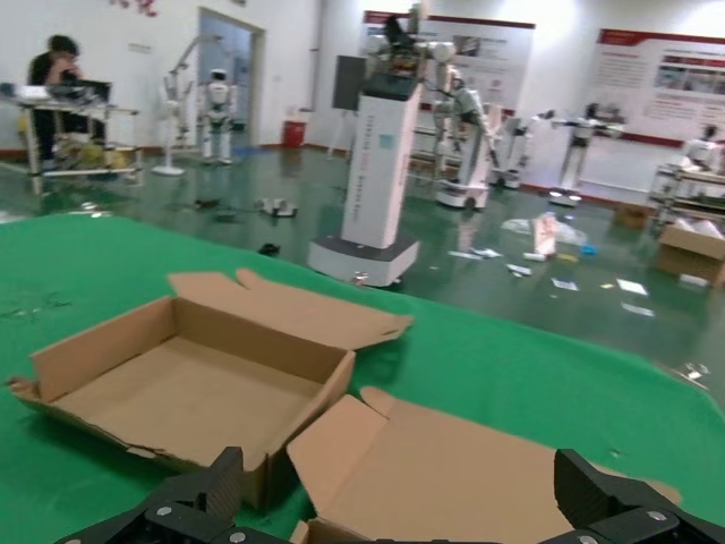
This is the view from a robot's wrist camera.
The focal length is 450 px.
The z-distance from the camera to point (679, 229) is 393 cm.
How much farther point (658, 141) is than point (49, 179) from the camera: 167 cm.
A straight line from point (45, 202) to point (658, 141) would be 705 cm long.
The range from the camera to point (344, 357) is 48 cm.
Measured from the camera, point (163, 85) is 533 cm away.
The estimated depth of point (341, 409) from the camera is 41 cm.
Point (45, 202) has a depth from the camera of 366 cm.
In the real scene, point (341, 409) and point (163, 85) are separated by 599 cm, point to point.
